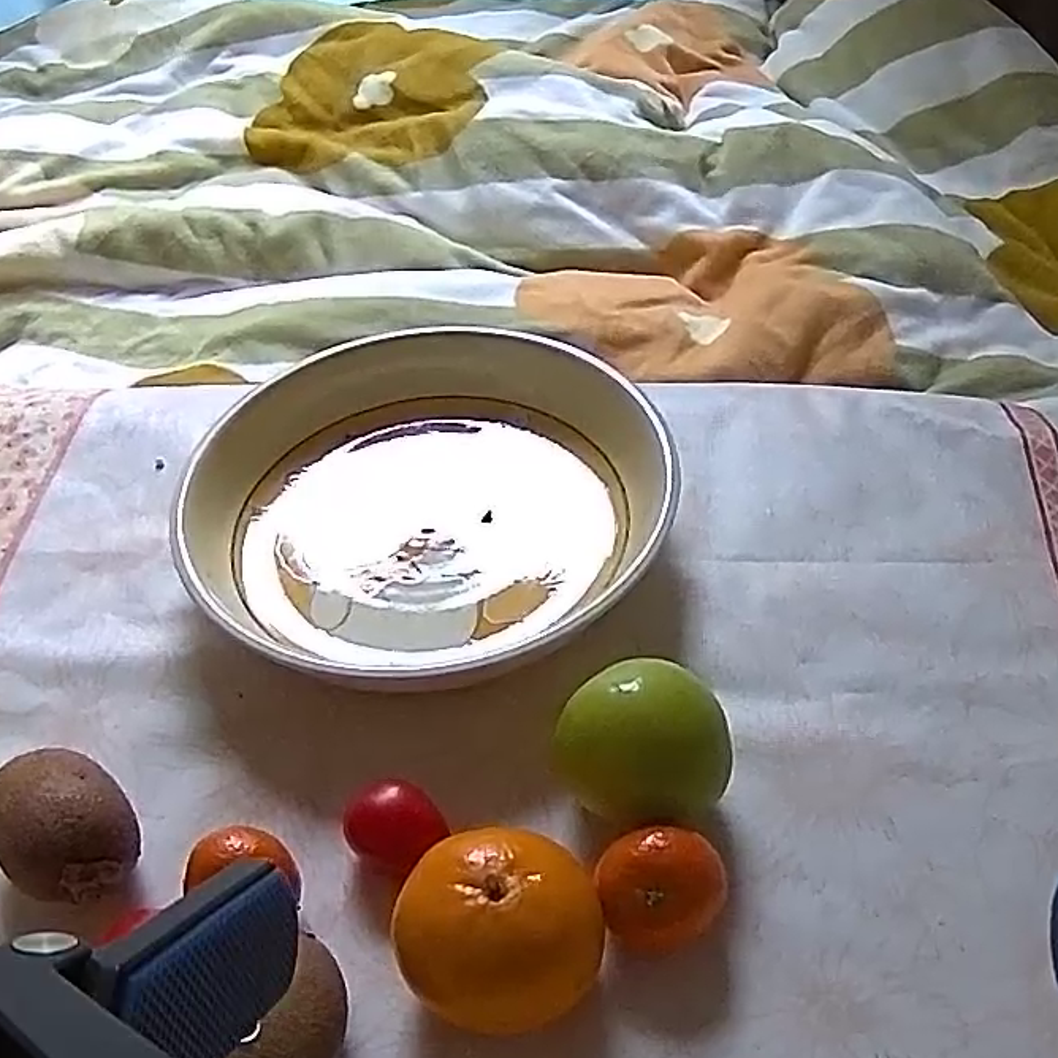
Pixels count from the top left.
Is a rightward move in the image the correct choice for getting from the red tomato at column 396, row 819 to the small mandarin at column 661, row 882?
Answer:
yes
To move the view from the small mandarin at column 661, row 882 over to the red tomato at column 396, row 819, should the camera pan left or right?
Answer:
left
